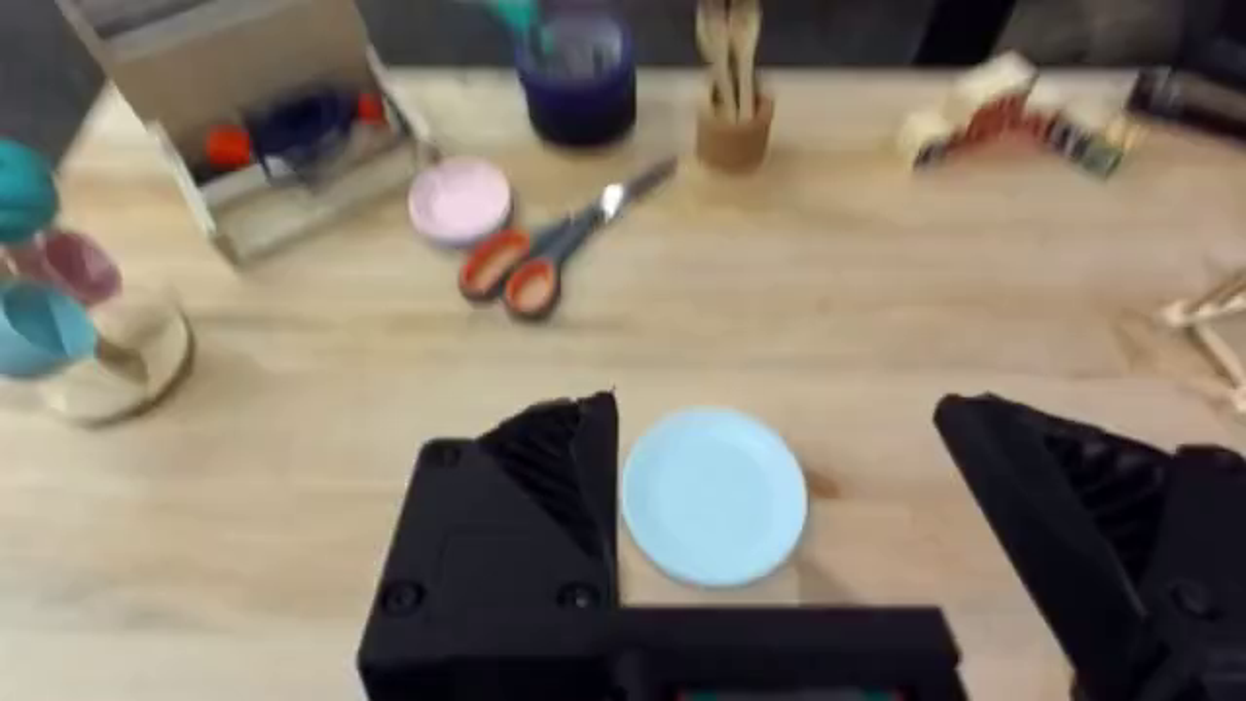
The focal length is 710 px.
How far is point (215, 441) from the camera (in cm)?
47.3
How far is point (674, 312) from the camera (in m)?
0.518
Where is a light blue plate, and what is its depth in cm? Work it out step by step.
Pixel: (711, 495)
Edges: (714, 407), (714, 587)
Size in the image = 587 - 407 = 180 px
True size ≈ 11.4 cm
Depth = focal length × true size / size in the image = 710 × 11.4 / 180 = 45.0 cm
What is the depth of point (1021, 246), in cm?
54.1
